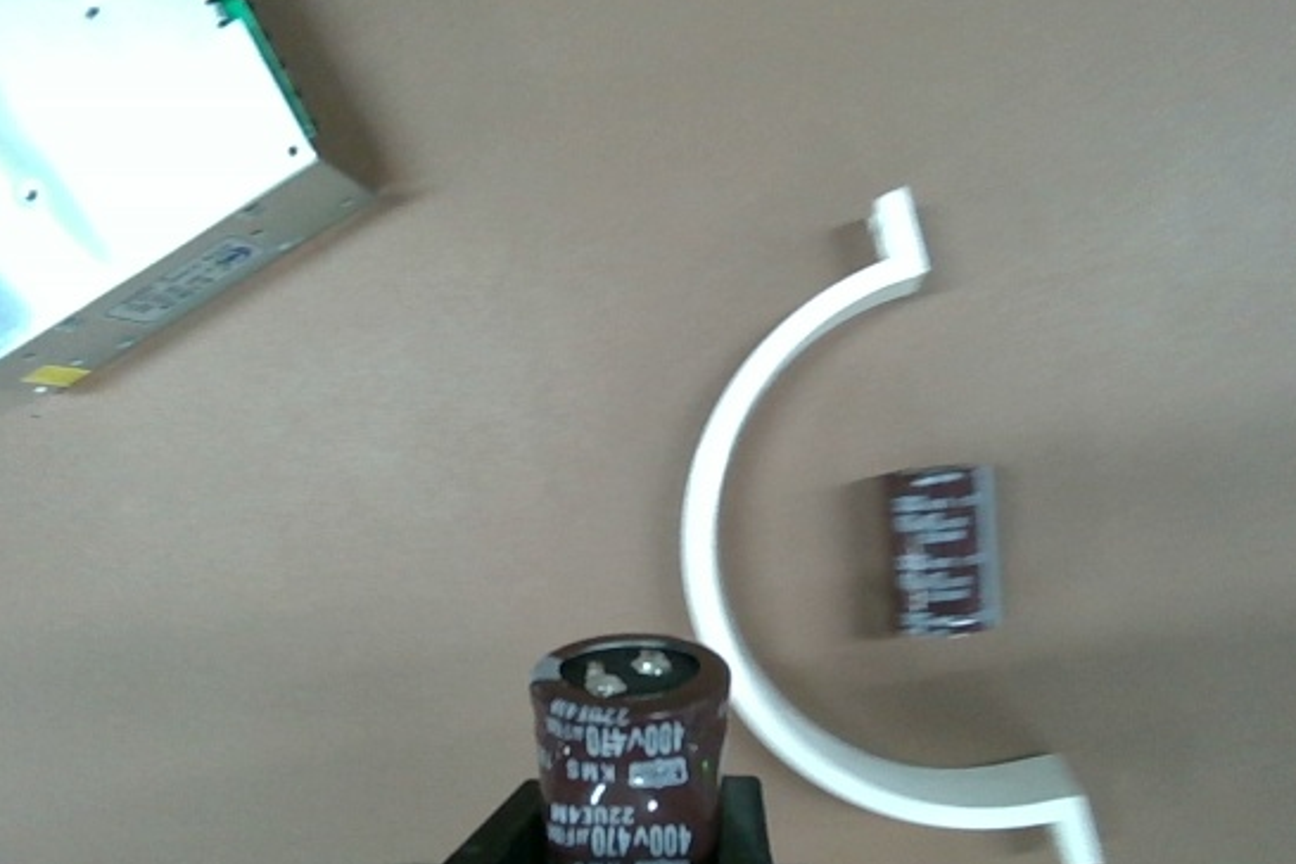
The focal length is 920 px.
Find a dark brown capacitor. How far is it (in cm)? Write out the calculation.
Pixel: (630, 729)
Endpoints: (549, 852), (713, 852)
Size in the image = 713 - 549 = 164 px
Actual size ≈ 2.3 cm
Distance = focal length · actual size / size in the image = 920 · 2.3 / 164 = 12.9 cm
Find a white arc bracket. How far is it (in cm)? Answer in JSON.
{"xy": [703, 525], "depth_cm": 26.2}
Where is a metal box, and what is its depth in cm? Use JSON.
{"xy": [91, 145], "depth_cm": 25.6}
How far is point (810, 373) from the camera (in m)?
0.28
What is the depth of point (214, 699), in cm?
30.6
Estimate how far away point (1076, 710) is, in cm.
28.2
